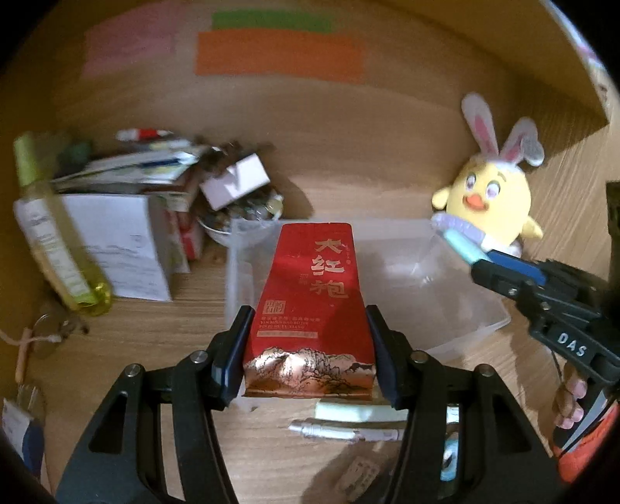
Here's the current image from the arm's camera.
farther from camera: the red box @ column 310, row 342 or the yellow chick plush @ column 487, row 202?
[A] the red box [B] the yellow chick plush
[B] the yellow chick plush
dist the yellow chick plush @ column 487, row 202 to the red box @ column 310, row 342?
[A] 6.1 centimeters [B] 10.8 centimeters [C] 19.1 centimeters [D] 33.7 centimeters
[D] 33.7 centimeters
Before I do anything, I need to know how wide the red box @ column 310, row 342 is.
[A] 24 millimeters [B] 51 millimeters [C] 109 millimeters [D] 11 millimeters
[B] 51 millimeters
